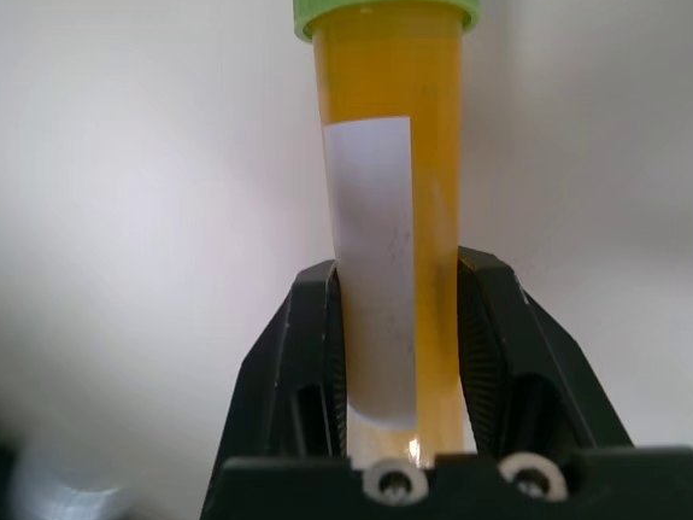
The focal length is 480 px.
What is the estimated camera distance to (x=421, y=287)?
0.275ft

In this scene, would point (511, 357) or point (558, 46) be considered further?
point (558, 46)

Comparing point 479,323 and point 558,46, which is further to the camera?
point 558,46

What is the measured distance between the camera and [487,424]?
0.244 ft

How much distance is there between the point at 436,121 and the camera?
76 mm

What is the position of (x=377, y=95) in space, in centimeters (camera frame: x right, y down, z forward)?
(0.5, -2.6, 7.4)

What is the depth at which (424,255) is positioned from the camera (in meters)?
0.082

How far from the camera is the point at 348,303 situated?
0.288 ft

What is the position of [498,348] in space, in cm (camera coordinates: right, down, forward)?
(2.2, 1.3, 6.9)

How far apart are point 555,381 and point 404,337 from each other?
0.094 feet

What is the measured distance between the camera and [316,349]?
6.9cm

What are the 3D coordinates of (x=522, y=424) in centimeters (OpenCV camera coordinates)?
(2.5, 2.4, 6.8)

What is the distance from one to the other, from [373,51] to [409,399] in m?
0.062

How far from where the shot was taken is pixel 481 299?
7.8cm

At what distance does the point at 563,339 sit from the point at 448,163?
3.3 centimetres

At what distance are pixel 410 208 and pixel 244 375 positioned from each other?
37 millimetres

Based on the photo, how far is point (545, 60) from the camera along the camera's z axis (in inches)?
3.87

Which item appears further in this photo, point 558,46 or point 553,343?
point 558,46

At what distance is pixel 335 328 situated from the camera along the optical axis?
0.270 ft

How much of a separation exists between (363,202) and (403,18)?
29mm

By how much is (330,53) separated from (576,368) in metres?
0.060
